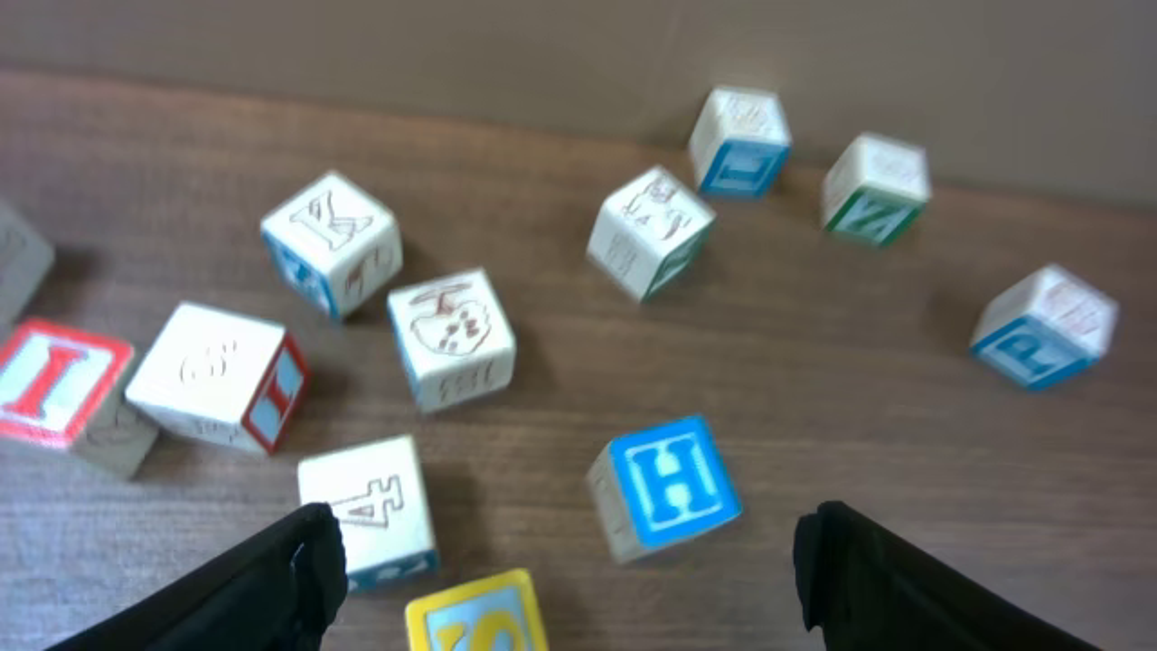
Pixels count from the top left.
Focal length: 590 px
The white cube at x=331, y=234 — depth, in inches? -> 7.2
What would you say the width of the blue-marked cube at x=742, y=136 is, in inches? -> 1.7
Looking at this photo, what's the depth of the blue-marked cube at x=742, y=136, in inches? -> 9.3
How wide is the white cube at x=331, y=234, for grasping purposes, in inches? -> 1.6
